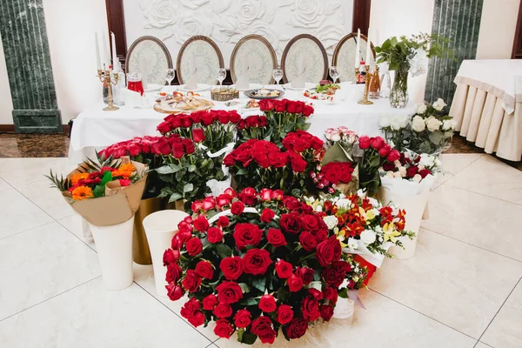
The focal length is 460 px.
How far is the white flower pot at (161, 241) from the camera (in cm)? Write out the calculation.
Endpoints: (181, 210), (159, 295)
Real size ≈ 37.0 cm
Size in the image = √((181 - 159)² + (295 - 210)²) = 88 px
Depth = focal length × real size / size in the image = 460 × 37.0 / 88 = 193.4 cm
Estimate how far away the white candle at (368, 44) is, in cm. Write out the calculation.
Endpoints: (369, 27), (367, 65)
Real size ≈ 20.5 cm
Size in the image = √((369 - 367)² + (65 - 27)²) = 38 px
Depth = focal length × real size / size in the image = 460 × 20.5 / 38 = 248.2 cm
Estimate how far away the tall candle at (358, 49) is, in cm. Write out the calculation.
Endpoints: (359, 28), (357, 69)
Real size ≈ 23.1 cm
Size in the image = √((359 - 357)² + (69 - 28)²) = 41 px
Depth = focal length × real size / size in the image = 460 × 23.1 / 41 = 259.2 cm
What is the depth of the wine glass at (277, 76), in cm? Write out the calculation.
Endpoints: (278, 67), (278, 84)
Real size ≈ 10.6 cm
Size in the image = 84 - 67 = 17 px
Depth = focal length × real size / size in the image = 460 × 10.6 / 17 = 286.8 cm
